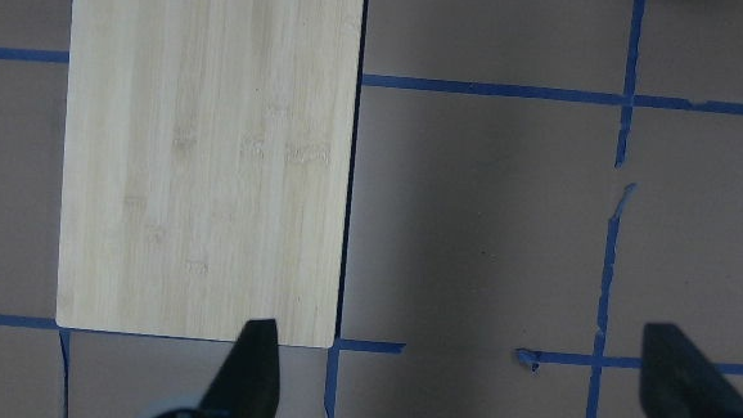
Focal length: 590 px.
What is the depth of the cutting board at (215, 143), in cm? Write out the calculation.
Physical size ≈ 24.2 cm
Edge pixels: (66, 132), (348, 154)
Size in pixels = √((348 - 66)² + (154 - 132)²) = 283 px
Depth = focal length · physical size / size in pixels = 590 · 24.2 / 283 = 50.5 cm
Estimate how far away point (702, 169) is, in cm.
52.9
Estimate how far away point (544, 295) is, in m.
0.54
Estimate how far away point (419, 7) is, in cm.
51.5
